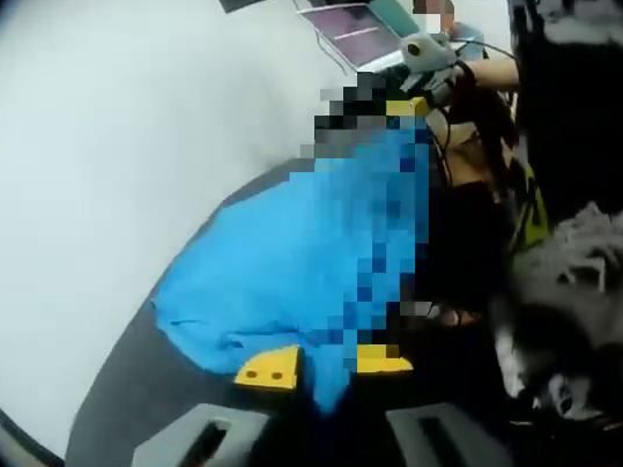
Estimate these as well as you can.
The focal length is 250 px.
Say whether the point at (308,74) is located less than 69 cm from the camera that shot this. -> No
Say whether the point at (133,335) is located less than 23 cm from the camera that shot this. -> No
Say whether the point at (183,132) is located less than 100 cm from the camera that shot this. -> Yes
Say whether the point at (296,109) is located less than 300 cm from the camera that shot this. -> Yes
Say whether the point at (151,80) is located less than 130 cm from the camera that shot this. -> Yes
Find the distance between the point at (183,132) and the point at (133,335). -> Around 70.1 cm
